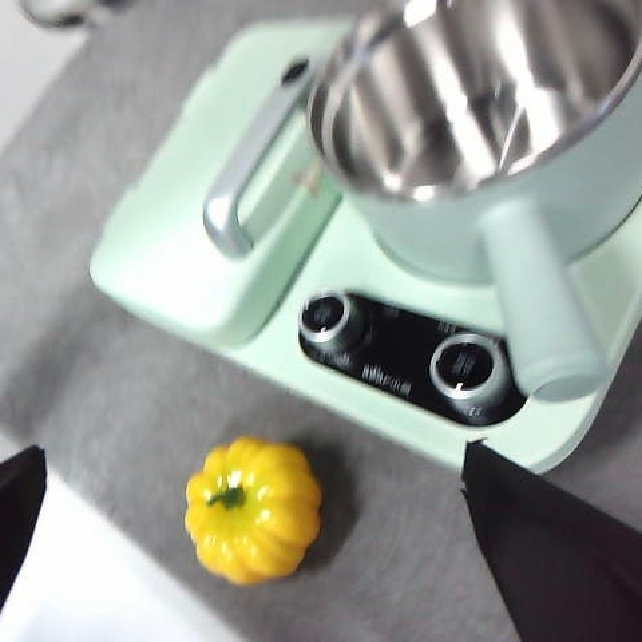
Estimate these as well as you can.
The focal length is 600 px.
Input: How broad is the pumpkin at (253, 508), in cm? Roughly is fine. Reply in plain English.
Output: The physical width of the pumpkin at (253, 508) comes out to 8 cm.
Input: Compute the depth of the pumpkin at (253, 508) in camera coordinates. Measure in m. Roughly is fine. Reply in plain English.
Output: Relative to the camera, the pumpkin at (253, 508) sits at a depth of 0.34 m.
